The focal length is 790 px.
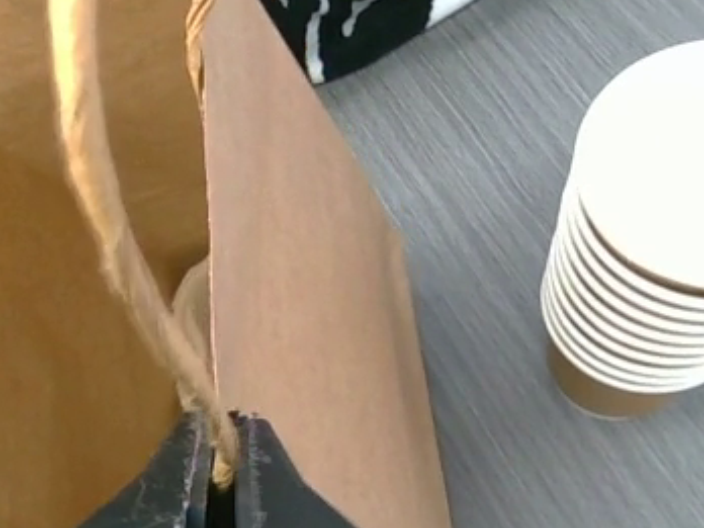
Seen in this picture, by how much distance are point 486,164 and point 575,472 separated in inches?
7.85

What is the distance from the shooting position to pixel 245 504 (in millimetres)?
95

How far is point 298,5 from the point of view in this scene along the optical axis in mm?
522

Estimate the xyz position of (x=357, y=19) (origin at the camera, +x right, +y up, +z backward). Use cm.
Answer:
(0.1, 16.6, -56.5)

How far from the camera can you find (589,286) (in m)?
0.30

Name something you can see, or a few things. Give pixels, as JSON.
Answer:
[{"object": "twine handle", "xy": [122, 241]}]

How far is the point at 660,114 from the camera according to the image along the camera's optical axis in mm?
275

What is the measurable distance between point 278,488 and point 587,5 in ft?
1.76

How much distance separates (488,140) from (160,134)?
27.0cm

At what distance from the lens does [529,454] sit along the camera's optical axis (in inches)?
17.18

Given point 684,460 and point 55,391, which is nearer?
point 55,391

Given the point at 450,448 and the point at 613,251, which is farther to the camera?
the point at 450,448

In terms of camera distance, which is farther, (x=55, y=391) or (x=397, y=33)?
(x=397, y=33)

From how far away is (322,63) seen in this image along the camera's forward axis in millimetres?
560

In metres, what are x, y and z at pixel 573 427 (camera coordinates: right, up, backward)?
(0.118, -0.089, -0.441)

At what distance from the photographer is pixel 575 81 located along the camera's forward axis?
54.5 cm

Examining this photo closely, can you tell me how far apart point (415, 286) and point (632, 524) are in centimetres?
17.6

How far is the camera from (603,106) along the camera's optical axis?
279mm
